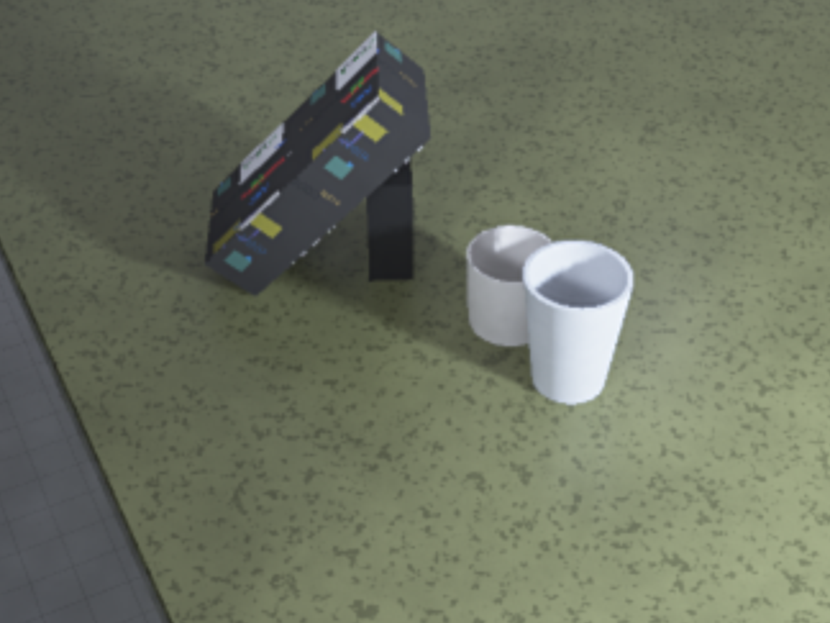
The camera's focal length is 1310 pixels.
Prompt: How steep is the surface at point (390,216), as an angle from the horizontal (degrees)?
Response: around 90 deg

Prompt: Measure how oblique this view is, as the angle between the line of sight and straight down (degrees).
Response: around 48 deg

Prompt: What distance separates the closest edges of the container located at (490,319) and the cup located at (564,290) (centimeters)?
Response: around 0.8 centimeters

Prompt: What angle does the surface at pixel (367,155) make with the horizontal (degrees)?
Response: around 90 deg

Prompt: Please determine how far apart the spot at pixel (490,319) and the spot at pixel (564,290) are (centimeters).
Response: around 5.4 centimeters

